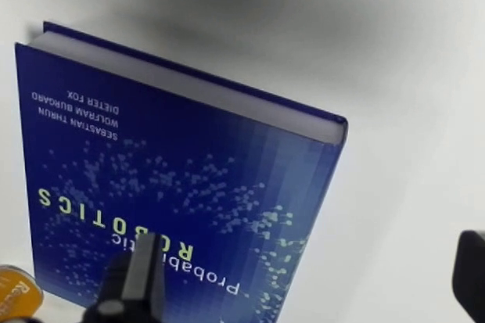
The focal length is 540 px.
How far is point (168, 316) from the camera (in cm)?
42.2
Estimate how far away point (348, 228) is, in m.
0.354
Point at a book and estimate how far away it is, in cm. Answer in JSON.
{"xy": [170, 152], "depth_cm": 32.9}
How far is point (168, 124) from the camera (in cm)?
31.8
